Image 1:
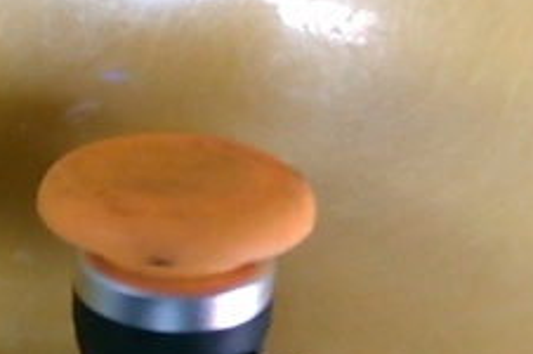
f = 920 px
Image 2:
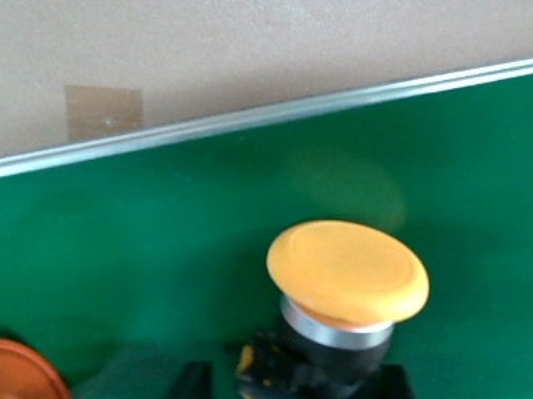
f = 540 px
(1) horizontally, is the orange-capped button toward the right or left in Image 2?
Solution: right
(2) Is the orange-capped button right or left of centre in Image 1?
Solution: left
